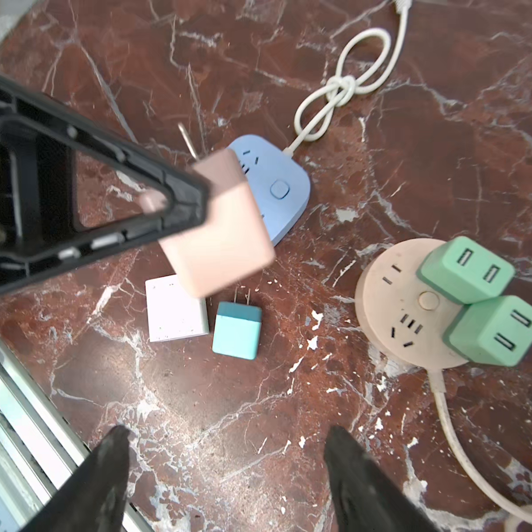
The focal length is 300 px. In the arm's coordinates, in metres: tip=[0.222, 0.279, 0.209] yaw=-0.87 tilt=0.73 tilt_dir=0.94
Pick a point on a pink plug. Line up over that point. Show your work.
Pink plug: at (219, 231)
Going straight down, the gripper lands at: (264, 377)
Error right in the image: about -0.002 m
Error up in the image: about 0.067 m
Image right, in the arm's axes = (cos(yaw), sin(yaw)) = (cos(-0.87), sin(-0.87)) = (0.645, -0.764)
Image up, in the arm's axes = (-sin(yaw), cos(yaw)) = (0.764, 0.645)
Move = error right * image right + error up * image up = -0.002 * (0.645, -0.764) + 0.067 * (0.764, 0.645) = (0.050, 0.045) m
New position = tip + move = (0.222, 0.279) + (0.050, 0.045) = (0.272, 0.324) m
Distance to move = sqrt(0.050^2 + 0.045^2) = 0.067 m
Lined up to begin with (within 0.02 m)? 0.067 >= 0.02, so no
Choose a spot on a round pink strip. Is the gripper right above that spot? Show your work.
Round pink strip: at (403, 304)
Going straight down, the gripper lands at: (264, 377)
Error right in the image: about 0.119 m
Error up in the image: about 0.058 m
Image right, in the arm's axes = (cos(yaw), sin(yaw)) = (cos(-0.87), sin(-0.87)) = (0.645, -0.764)
Image up, in the arm's axes = (-sin(yaw), cos(yaw)) = (0.764, 0.645)
Move = error right * image right + error up * image up = 0.119 * (0.645, -0.764) + 0.058 * (0.764, 0.645) = (0.121, -0.054) m
New position = tip + move = (0.222, 0.279) + (0.121, -0.054) = (0.343, 0.225) m
Distance to move = sqrt(0.121^2 + (-0.054)^2) = 0.133 m
Lined up (within 0.02 m)? 0.133 >= 0.02, so no
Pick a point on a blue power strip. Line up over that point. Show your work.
Blue power strip: at (273, 184)
Going straight down, the gripper lands at: (264, 377)
Error right in the image: about 0.018 m
Error up in the image: about 0.168 m
Image right, in the arm's axes = (cos(yaw), sin(yaw)) = (cos(-0.87), sin(-0.87)) = (0.645, -0.764)
Image up, in the arm's axes = (-sin(yaw), cos(yaw)) = (0.764, 0.645)
Move = error right * image right + error up * image up = 0.018 * (0.645, -0.764) + 0.168 * (0.764, 0.645) = (0.140, 0.095) m
New position = tip + move = (0.222, 0.279) + (0.140, 0.095) = (0.362, 0.374) m
Distance to move = sqrt(0.140^2 + 0.095^2) = 0.169 m
Lined up to begin with (within 0.02 m)? 0.169 >= 0.02, so no
